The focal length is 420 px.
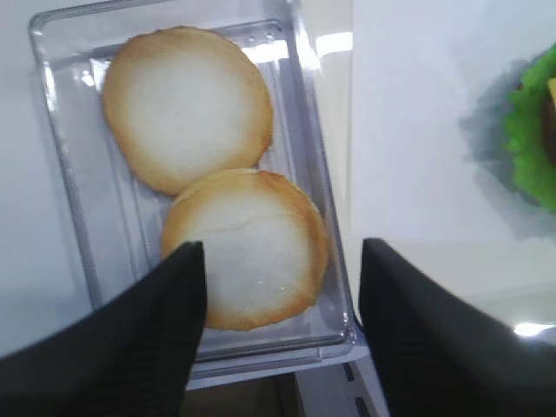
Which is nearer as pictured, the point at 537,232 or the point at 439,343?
the point at 439,343

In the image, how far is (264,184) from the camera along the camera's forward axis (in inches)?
9.04

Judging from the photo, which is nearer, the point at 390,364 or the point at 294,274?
the point at 390,364

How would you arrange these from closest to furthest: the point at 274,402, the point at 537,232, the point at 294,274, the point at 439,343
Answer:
the point at 439,343, the point at 294,274, the point at 537,232, the point at 274,402

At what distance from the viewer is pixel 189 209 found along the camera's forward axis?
0.22 m

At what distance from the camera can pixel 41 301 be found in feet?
0.91

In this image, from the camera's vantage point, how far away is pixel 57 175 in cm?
26.9

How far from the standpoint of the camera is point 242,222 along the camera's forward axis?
0.739ft

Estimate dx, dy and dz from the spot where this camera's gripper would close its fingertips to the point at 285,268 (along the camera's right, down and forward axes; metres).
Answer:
(0.003, 0.016, 0.112)

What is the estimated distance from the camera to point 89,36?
0.26 metres

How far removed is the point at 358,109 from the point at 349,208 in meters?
0.06

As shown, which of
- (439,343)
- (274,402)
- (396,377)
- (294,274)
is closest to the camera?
(439,343)

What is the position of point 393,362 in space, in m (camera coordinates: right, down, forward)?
(0.025, 0.038, 0.095)

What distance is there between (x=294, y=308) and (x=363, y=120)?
0.12m

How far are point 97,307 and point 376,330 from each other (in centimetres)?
22.5

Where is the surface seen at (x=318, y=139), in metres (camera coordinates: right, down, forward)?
(0.023, -0.028, 0.245)

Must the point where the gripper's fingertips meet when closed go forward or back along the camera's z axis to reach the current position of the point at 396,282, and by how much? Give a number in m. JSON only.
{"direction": "back", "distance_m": 0.030}

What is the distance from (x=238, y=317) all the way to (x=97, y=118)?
0.15 m

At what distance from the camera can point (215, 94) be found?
0.23m

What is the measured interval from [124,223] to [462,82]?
22.5cm

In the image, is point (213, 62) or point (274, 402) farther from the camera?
point (274, 402)

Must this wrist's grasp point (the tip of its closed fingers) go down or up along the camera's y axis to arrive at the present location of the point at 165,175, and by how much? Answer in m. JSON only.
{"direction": "up", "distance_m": 0.035}

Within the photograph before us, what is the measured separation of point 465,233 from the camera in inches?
10.41

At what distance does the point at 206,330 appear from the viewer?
0.28 meters

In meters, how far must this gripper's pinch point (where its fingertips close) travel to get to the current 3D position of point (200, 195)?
0.11

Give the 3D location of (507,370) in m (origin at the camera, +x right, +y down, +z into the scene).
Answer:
(0.031, 0.024, 0.058)

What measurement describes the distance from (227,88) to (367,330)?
159mm
